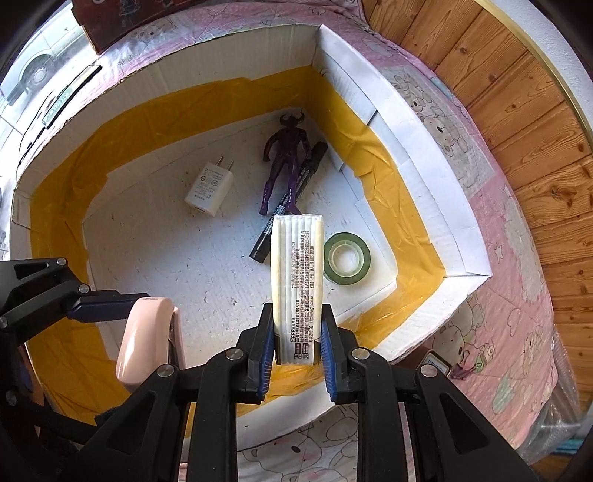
> Would you say pixel (124, 365) is behind pixel (421, 195), depth-wise, from the camera's view? Return a boolean.
false
> Would you say pixel (137, 122) is behind pixel (180, 134), depth-wise, from the camera's view? Return a boolean.
false
> Would you say pixel (358, 102) is behind pixel (228, 200), depth-wise, from the camera's view? Return a boolean.
false
> Depth to pixel (192, 224), please. I need it in metres. Roughly is fine.
0.20 m
> Measure pixel (421, 195) to pixel (124, 365), straight line. I need it in metres. Roughly is fine.
0.20 m
